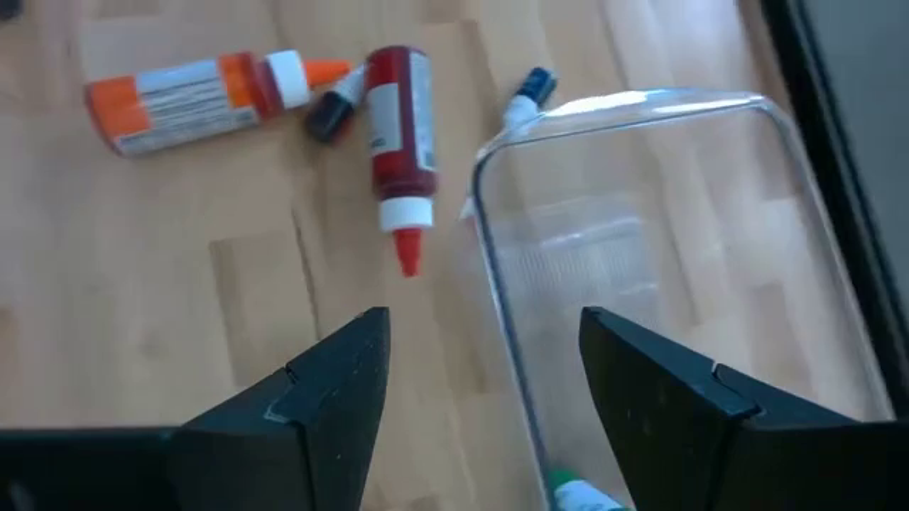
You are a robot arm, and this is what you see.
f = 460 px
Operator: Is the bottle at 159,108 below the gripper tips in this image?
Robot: No.
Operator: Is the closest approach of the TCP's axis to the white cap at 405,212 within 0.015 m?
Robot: no
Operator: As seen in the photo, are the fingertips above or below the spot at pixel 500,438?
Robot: The fingertips appear above the spot at pixel 500,438 in the photo.
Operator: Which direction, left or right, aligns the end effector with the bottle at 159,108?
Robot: Left, as far as I can tell.
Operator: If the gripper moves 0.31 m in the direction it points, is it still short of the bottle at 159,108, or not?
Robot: no
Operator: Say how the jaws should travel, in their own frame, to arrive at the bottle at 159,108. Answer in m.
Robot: The gripper should go 0.144 m left, 0.046 m up and 0.123 m forward.
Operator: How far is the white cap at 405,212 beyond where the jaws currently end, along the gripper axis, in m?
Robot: 0.130 m more.
